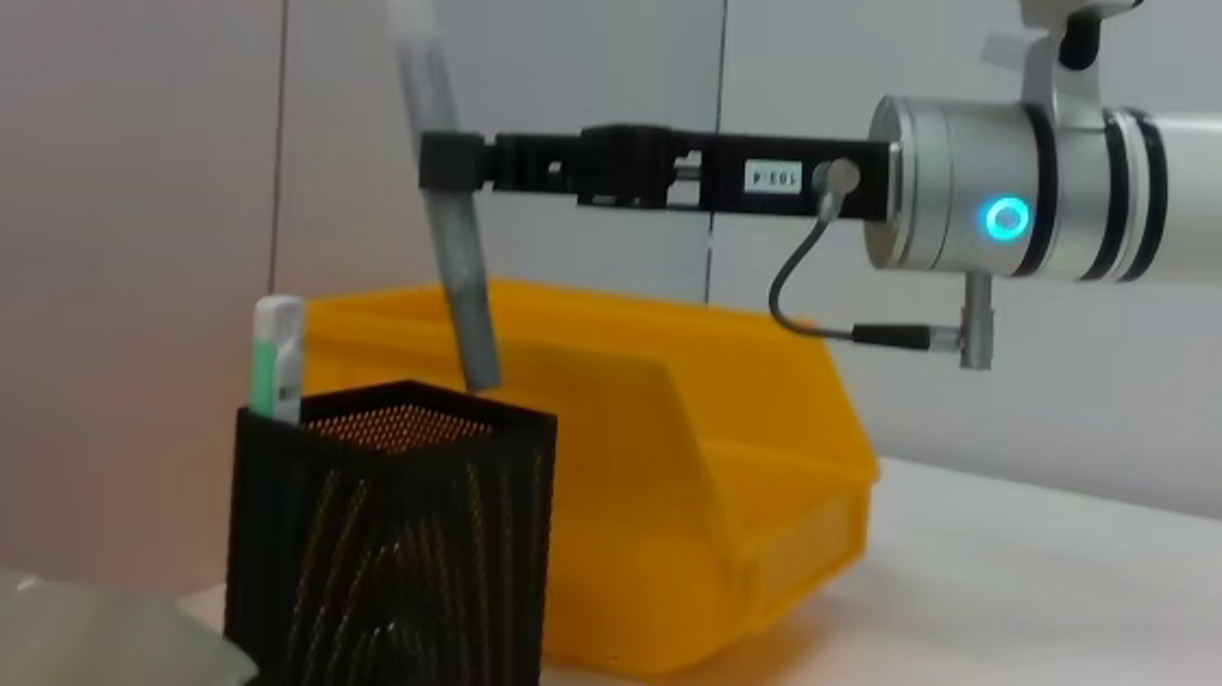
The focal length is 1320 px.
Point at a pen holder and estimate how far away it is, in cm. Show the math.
Position in the image: (388, 517)
Edge pixels: (232, 527), (547, 545)
Apparent size = sqrt((547 - 232)^2 + (545 - 527)^2) = 316 px
Real size ≈ 9.6 cm
Distance from the camera = focal length * real size / apparent size = 1320 * 9.6 / 316 = 40.1 cm
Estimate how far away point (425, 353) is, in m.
0.513
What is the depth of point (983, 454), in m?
0.838
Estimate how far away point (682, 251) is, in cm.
88.9
